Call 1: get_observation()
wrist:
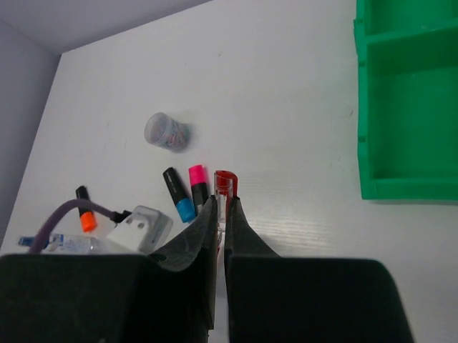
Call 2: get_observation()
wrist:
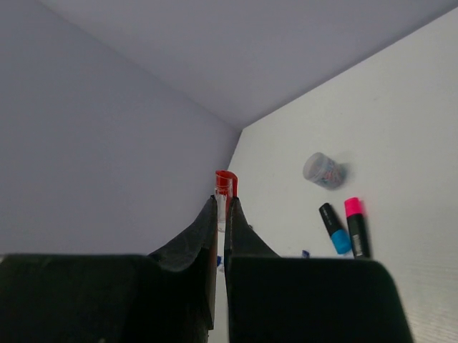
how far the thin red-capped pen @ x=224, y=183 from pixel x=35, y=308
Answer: 11.0 cm
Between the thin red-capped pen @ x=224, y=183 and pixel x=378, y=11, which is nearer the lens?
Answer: the thin red-capped pen @ x=224, y=183
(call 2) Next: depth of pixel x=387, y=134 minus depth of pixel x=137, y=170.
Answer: -41.6 cm
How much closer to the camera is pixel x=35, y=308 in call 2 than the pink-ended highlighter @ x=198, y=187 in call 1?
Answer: 41.7 cm
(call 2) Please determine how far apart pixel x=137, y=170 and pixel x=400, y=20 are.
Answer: 79.4 cm
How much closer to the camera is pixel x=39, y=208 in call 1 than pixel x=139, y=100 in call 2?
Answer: 28.8 cm
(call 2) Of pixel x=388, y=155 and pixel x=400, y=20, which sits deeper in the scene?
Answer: pixel x=400, y=20
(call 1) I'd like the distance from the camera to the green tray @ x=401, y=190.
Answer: 30.0 cm
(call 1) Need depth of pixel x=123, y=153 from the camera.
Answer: 57.6 cm
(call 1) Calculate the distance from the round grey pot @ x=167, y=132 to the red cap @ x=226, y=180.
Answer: 34.8 cm
